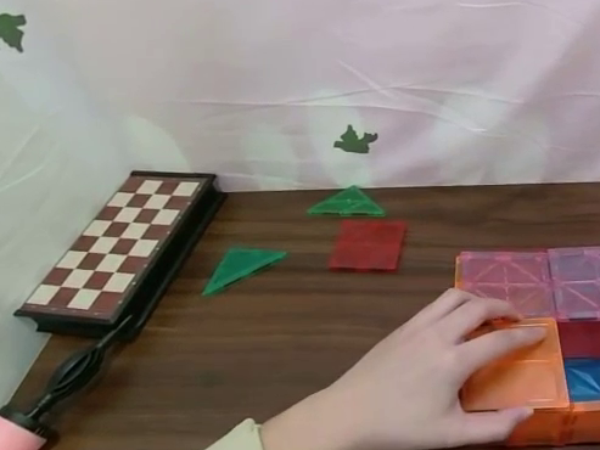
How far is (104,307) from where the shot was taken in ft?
2.01

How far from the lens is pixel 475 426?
0.33 m

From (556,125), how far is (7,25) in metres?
0.54

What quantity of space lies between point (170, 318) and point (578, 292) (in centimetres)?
41.6

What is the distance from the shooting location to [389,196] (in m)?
0.68

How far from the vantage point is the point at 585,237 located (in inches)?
21.16

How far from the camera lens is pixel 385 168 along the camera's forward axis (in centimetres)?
65.1

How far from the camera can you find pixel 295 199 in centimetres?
73.1

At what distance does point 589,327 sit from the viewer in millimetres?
467

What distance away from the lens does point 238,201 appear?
755mm

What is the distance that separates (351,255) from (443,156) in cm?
16.0

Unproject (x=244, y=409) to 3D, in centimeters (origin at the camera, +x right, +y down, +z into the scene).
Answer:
(-4.9, 18.8, 53.1)

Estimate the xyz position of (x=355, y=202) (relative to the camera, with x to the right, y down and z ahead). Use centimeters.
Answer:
(6.7, -3.0, 66.9)

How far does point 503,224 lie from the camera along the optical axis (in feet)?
1.93

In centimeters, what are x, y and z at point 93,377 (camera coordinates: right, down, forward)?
(-19.2, 16.2, 58.5)

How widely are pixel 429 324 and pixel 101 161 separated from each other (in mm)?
516

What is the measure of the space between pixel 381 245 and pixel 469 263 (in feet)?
0.51
